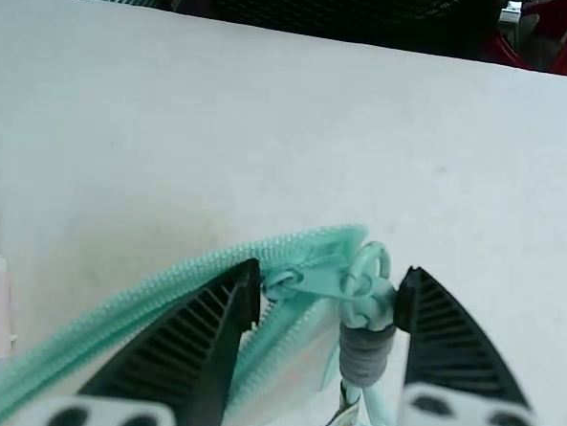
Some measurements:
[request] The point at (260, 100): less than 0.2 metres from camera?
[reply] no
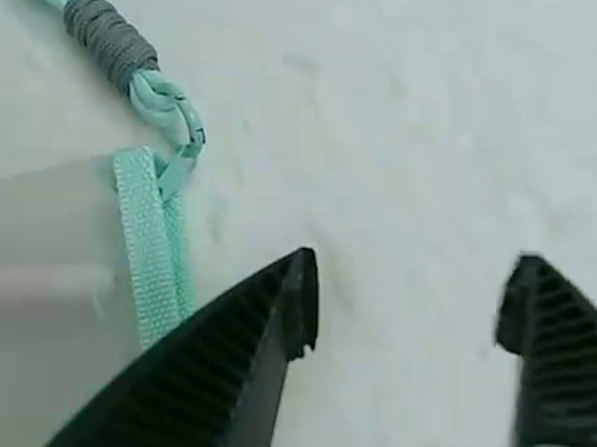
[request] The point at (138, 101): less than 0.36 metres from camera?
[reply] yes
